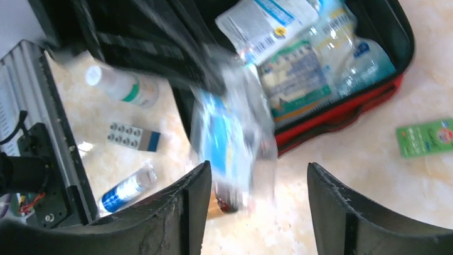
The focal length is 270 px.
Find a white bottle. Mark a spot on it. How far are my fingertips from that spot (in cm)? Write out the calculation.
Where the fingertips would meet: pixel (258, 168), depth ≈ 14.9 cm
White bottle: pixel (130, 88), depth ≈ 39.0 cm
Forward = object depth - fingertip depth = 39.0 - 14.9 = 24.1 cm
Right of the fingertips ≈ -19.3 cm
Down from the fingertips ≈ -8.2 cm
Straight-line distance = √(forward² + right² + down²) = √(24.1² + (-19.3)² + (-8.2)²) = 31.9 cm
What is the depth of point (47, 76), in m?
0.558
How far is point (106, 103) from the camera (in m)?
0.478
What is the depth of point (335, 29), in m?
0.324
